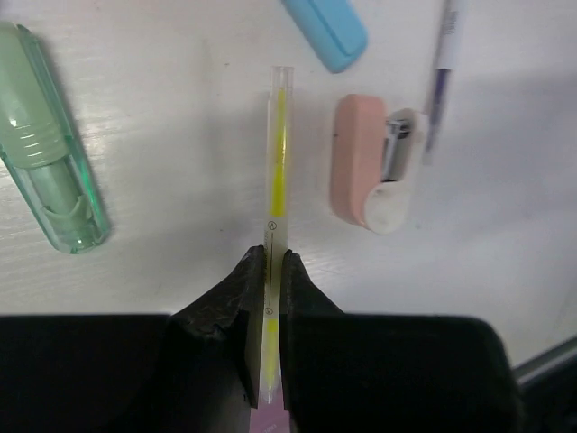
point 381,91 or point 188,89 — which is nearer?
point 188,89

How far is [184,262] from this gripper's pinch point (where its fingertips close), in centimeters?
4.5

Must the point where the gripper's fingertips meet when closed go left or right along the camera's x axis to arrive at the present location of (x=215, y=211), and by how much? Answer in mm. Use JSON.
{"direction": "left", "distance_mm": 28}

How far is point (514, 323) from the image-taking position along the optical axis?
264 mm

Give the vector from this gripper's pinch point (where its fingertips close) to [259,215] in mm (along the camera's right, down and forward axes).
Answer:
(-8, -19, 25)

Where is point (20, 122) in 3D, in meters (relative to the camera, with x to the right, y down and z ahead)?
(-0.095, -0.034, 0.124)

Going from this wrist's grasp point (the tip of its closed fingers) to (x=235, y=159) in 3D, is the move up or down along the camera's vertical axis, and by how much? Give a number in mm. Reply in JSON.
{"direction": "up", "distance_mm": 45}

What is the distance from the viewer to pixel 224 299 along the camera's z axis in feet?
0.297

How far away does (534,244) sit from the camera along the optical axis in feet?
0.842

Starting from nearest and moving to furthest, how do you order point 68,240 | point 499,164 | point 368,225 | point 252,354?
1. point 252,354
2. point 68,240
3. point 368,225
4. point 499,164

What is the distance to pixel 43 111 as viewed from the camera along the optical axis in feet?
0.414

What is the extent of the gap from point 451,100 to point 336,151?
8.4cm

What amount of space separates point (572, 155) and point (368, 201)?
0.195 metres

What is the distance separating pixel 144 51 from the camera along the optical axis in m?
0.144

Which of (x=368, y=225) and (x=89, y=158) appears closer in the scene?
(x=89, y=158)

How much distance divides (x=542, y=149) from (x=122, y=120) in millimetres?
263

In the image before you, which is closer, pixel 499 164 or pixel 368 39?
pixel 368 39

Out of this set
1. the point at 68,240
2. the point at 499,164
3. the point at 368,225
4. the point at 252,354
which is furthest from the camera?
the point at 499,164

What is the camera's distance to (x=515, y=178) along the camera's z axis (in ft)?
0.779

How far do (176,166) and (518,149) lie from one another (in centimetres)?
21.9

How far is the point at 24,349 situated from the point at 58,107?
0.418ft

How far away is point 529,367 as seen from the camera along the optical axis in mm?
280

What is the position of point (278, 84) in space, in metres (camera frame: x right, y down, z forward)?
(-0.004, -0.047, 0.123)

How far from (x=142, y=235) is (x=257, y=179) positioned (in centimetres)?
5.8

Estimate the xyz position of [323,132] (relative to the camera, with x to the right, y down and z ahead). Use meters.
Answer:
(0.018, -0.044, 0.180)

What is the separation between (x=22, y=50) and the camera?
0.121 metres

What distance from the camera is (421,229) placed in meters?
0.214
